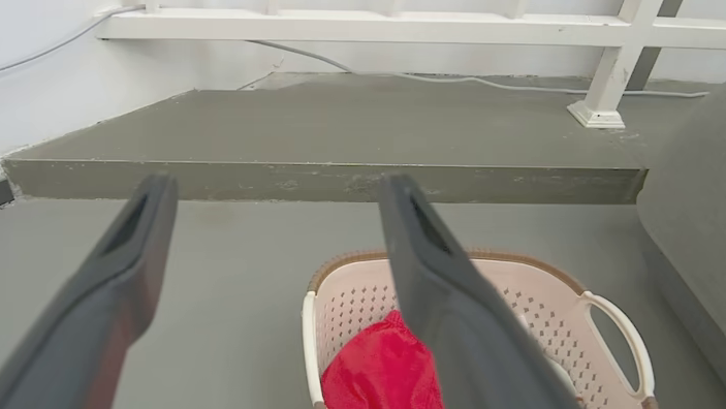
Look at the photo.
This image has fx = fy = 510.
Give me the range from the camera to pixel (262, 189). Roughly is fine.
80 cm.

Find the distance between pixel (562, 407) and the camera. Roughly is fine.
Its depth is about 7 cm.

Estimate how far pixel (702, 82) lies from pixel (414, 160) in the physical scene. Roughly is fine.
About 76 cm.

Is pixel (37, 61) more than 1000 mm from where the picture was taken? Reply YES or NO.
NO

